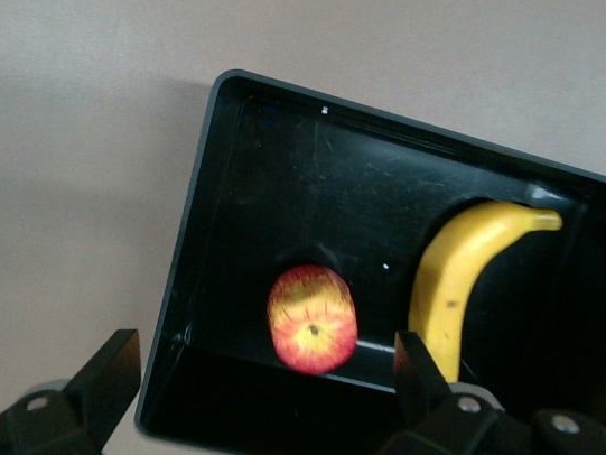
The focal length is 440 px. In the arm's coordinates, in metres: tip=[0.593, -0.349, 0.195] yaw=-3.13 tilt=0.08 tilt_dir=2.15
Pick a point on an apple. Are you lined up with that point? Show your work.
Apple: pixel (313, 318)
Going straight down, the gripper lands at: (272, 229)
Gap right in the picture ~ 0.028 m
Gap up in the picture ~ -0.050 m
Picture right, in the arm's axes = (cos(yaw), sin(yaw)) = (cos(-3.13), sin(-3.13)) = (-1.000, -0.012)
Picture up, in the arm's axes = (-sin(yaw), cos(yaw)) = (0.012, -1.000)
Move = gap right * picture right + gap up * picture up = 0.028 * (-1.000, -0.012) + (-0.050) * (0.012, -1.000) = (-0.029, 0.050) m
Goal = tip + move = (0.593, -0.349) + (-0.029, 0.050) = (0.564, -0.299) m
Distance to move = sqrt((-0.029)**2 + 0.050**2) = 0.058 m
Lined up (within 0.02 m)? 0.058 >= 0.02, so no
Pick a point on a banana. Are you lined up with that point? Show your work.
Banana: pixel (456, 276)
Going straight down, the gripper lands at: (272, 229)
Gap right in the picture ~ 0.141 m
Gap up in the picture ~ -0.032 m
Picture right, in the arm's axes = (cos(yaw), sin(yaw)) = (cos(-3.13), sin(-3.13)) = (-1.000, -0.012)
Picture up, in the arm's axes = (-sin(yaw), cos(yaw)) = (0.012, -1.000)
Move = gap right * picture right + gap up * picture up = 0.141 * (-1.000, -0.012) + (-0.032) * (0.012, -1.000) = (-0.141, 0.030) m
Goal = tip + move = (0.593, -0.349) + (-0.141, 0.030) = (0.452, -0.319) m
Distance to move = sqrt((-0.141)**2 + 0.030**2) = 0.144 m
Lined up (within 0.02 m)? 0.144 >= 0.02, so no
